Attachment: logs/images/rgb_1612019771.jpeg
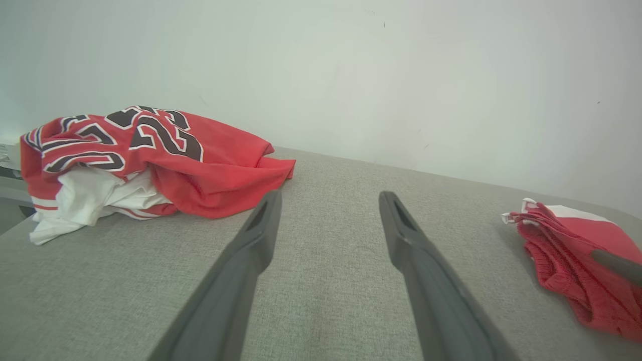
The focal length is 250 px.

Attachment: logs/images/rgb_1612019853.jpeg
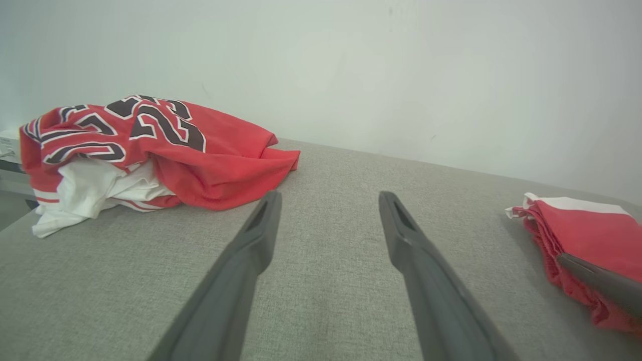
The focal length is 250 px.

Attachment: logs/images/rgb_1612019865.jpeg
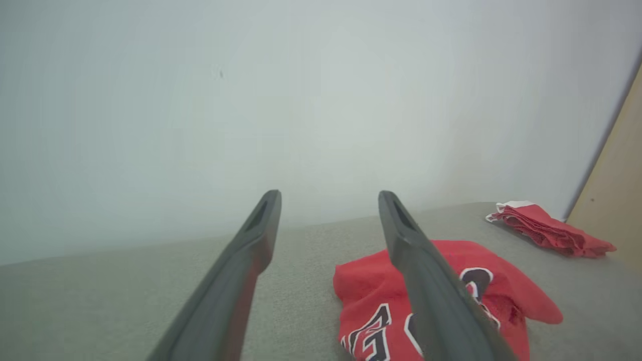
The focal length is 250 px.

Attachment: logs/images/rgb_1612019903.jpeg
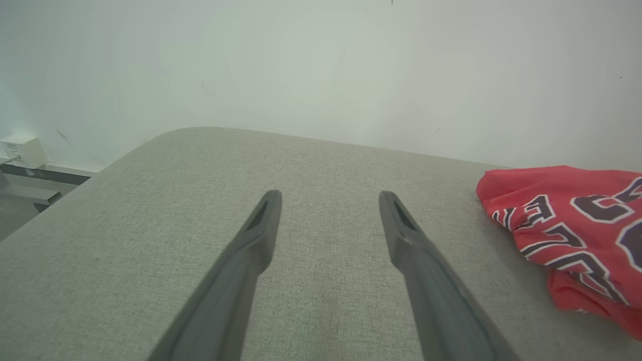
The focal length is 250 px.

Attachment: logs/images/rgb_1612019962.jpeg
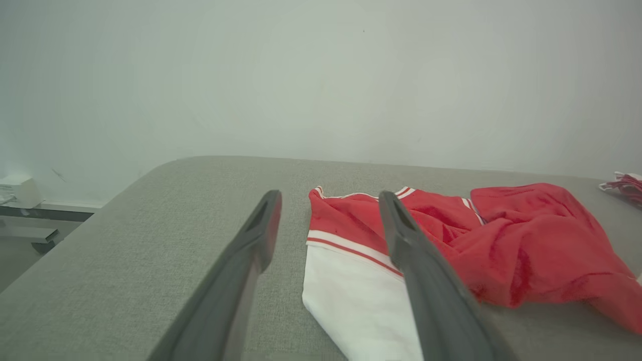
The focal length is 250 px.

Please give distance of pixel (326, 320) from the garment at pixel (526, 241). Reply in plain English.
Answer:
The vector from pixel (326, 320) to the garment at pixel (526, 241) has a length of 18.8 centimeters.
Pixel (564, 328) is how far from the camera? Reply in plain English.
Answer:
Pixel (564, 328) is at a depth of 20.7 centimeters.
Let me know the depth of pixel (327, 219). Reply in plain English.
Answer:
Measured from the camera, pixel (327, 219) is 26.9 centimeters away.
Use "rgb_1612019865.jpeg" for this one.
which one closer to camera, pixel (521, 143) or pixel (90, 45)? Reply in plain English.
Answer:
Comparing pixel (521, 143) with pixel (90, 45), the nearer to the camera is pixel (90, 45).
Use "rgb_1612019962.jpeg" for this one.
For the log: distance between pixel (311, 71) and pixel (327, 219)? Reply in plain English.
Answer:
Measured point to point, pixel (311, 71) and pixel (327, 219) are 43.6 centimeters apart.
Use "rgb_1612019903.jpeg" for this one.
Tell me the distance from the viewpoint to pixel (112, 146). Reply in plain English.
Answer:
The distance between the lens and pixel (112, 146) is 68.0 centimeters.
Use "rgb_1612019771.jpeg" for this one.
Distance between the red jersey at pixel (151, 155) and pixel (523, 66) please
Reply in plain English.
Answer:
Taking depth into account, the red jersey at pixel (151, 155) and pixel (523, 66) are 73.3 centimeters apart.
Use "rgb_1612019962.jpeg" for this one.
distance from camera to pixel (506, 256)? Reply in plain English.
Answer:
In camera coordinates, pixel (506, 256) has a depth of 20.0 centimeters.
